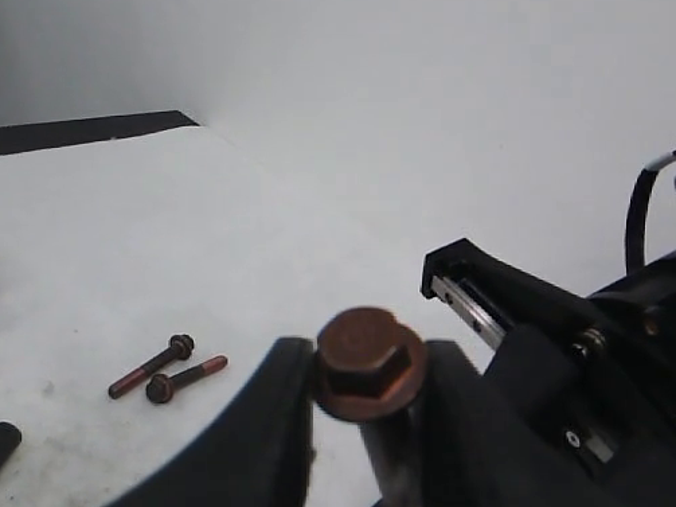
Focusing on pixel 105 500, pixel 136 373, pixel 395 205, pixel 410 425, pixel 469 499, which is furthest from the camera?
pixel 395 205

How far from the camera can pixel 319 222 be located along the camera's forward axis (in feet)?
2.620

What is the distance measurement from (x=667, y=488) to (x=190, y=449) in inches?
4.75

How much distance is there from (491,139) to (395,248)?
17.8 centimetres

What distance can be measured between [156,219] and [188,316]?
0.145 metres

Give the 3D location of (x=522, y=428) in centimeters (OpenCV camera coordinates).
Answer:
(2.4, 2.3, 8.8)

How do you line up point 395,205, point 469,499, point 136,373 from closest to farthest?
1. point 469,499
2. point 136,373
3. point 395,205

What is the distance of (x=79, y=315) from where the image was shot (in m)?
0.505

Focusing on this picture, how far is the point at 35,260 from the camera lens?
0.536 metres

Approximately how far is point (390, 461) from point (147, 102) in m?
0.893

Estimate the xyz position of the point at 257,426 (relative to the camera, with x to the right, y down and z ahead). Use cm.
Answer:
(-1.0, 2.2, 8.7)

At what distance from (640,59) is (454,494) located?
60.2cm

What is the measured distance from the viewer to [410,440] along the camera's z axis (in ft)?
0.380

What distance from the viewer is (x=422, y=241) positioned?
77.1 cm

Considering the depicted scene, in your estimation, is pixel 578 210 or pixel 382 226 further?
pixel 382 226

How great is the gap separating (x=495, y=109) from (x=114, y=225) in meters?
0.393

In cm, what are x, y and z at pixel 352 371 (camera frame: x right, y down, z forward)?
(0.2, 1.8, 10.3)

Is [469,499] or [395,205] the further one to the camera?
[395,205]

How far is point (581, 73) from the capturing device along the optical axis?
2.039 ft

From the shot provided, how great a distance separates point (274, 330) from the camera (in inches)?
23.02

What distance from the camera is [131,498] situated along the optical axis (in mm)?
71

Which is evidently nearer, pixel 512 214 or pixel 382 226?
pixel 512 214

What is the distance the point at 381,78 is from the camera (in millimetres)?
738
